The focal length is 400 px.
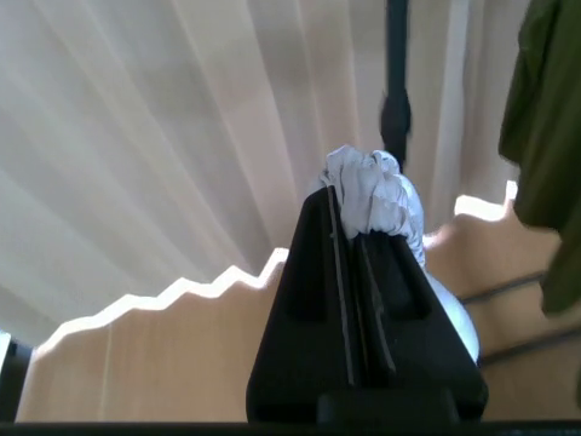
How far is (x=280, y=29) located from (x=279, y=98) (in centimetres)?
12.5

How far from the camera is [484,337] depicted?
0.97m

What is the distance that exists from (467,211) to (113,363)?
3.680ft

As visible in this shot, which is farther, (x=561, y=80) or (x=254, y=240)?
(x=254, y=240)

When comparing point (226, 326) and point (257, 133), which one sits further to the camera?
point (226, 326)

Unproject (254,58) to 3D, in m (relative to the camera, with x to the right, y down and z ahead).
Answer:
(-0.057, -0.261, 0.645)

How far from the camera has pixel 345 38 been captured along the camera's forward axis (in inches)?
25.38

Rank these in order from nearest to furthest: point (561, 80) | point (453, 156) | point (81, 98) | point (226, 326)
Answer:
1. point (561, 80)
2. point (81, 98)
3. point (453, 156)
4. point (226, 326)

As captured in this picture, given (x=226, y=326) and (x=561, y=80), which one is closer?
(x=561, y=80)

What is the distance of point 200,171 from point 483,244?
2.731 feet

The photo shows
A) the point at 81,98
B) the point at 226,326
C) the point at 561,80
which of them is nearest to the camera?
the point at 561,80

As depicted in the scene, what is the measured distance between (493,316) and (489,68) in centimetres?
62.6

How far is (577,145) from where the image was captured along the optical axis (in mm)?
463

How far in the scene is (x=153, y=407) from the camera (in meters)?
1.06

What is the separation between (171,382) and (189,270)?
0.31 meters

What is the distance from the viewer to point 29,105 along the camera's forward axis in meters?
0.64

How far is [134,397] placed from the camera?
42.79 inches

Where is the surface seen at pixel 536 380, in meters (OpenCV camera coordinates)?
(0.585, 0.387, 0.883)

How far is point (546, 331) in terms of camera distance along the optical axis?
0.94m

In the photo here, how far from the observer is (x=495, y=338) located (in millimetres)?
959

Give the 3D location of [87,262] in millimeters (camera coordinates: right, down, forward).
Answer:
(-491, 108, 973)

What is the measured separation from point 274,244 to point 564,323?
0.77 meters

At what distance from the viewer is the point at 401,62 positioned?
286 millimetres
